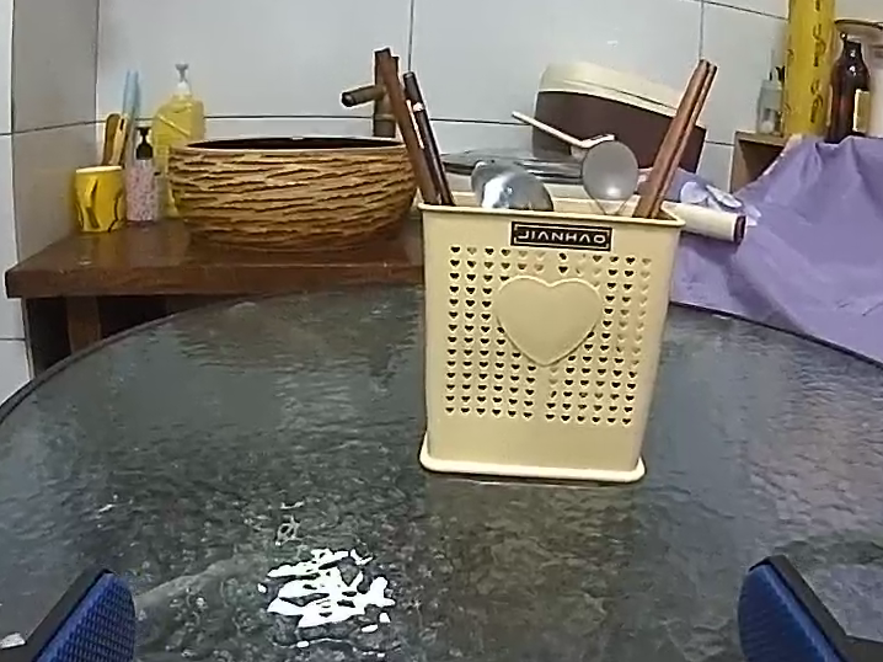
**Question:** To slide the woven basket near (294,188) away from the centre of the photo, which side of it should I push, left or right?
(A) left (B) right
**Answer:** B

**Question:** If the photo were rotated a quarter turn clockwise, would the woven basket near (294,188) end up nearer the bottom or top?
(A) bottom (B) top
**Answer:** B

